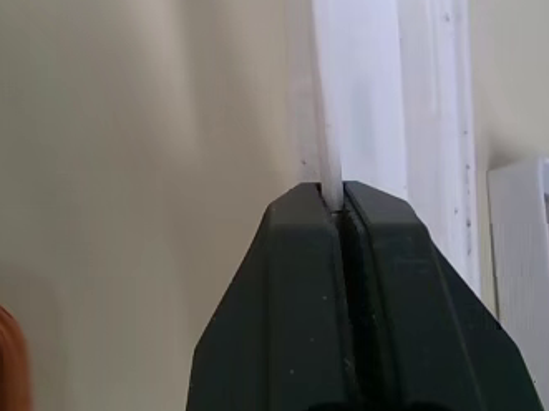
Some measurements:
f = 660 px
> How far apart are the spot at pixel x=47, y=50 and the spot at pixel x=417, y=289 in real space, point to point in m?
0.11
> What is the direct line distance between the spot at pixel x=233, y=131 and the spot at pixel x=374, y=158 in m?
0.04
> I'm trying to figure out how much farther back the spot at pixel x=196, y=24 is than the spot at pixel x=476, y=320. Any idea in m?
0.11
